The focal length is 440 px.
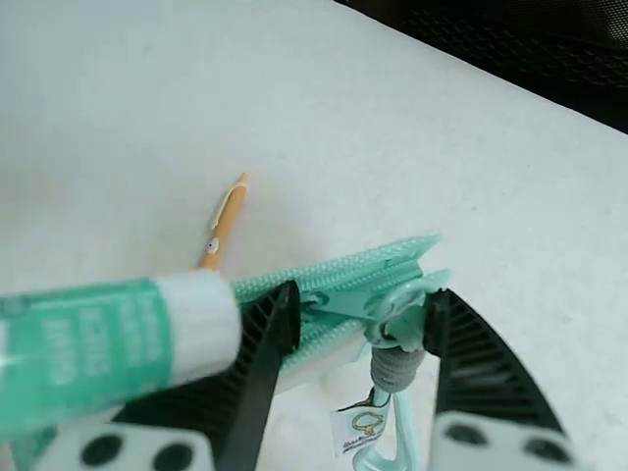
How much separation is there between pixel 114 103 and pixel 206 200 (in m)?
0.11

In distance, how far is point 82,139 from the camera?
1.077 feet

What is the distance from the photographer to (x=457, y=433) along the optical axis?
78mm

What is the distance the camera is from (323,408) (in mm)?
277

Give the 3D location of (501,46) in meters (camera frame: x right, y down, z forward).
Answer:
(0.146, -0.155, 0.363)

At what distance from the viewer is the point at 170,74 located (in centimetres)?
34.7

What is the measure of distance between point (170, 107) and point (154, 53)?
0.168 feet

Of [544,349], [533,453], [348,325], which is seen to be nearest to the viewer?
[533,453]

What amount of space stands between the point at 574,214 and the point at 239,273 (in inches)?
9.62

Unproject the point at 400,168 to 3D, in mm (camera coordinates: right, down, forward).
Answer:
(58, -51, 330)

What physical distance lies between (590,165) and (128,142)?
0.35 meters

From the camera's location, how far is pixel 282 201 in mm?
320

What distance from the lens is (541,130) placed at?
0.34 metres

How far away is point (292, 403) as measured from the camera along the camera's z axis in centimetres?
27.7

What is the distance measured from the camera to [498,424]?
7.9 centimetres

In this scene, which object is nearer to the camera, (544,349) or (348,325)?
(348,325)

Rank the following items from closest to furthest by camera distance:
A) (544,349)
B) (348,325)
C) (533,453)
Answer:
(533,453), (348,325), (544,349)

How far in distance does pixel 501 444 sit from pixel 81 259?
29.9 centimetres

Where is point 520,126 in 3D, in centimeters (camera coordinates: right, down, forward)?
(15.3, -8.5, 34.4)

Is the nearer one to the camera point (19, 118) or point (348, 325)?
point (348, 325)

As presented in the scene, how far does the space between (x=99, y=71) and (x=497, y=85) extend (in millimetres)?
313

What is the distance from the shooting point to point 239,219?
12.36 inches
